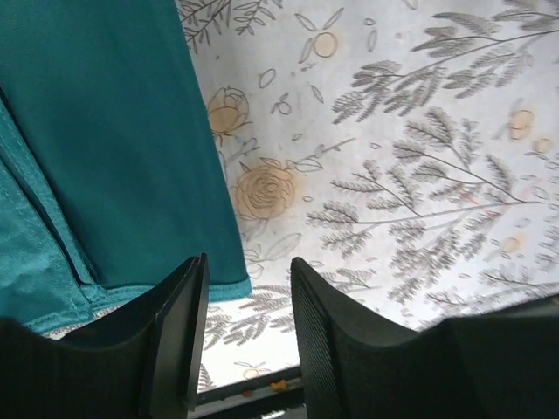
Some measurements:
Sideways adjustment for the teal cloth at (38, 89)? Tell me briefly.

From here, 8 cm to the left.

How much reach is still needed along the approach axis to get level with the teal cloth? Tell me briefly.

4 cm more.

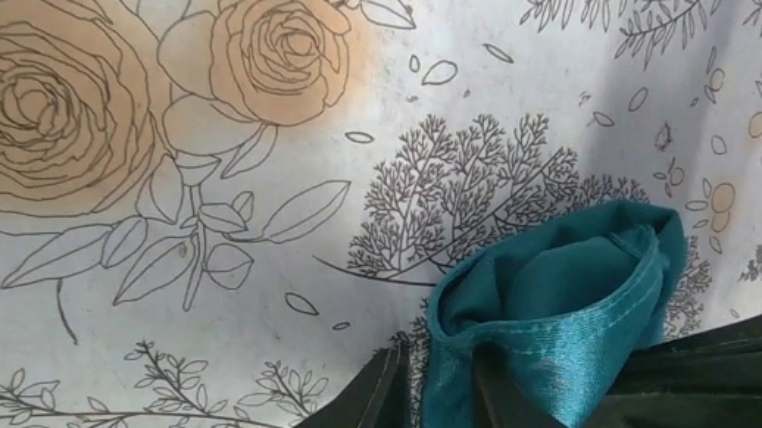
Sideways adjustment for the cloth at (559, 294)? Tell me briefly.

From here, 3 cm to the right.

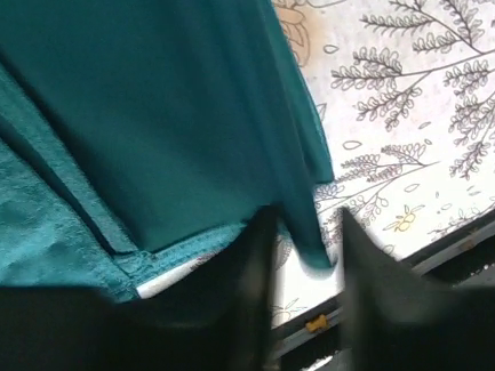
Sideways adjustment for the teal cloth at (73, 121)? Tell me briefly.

From here, 6 cm to the left.

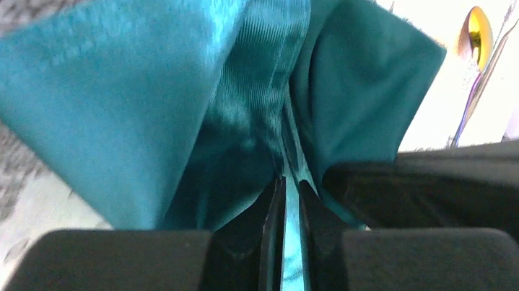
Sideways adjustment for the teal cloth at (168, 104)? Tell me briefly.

From here, 3 cm to the left.

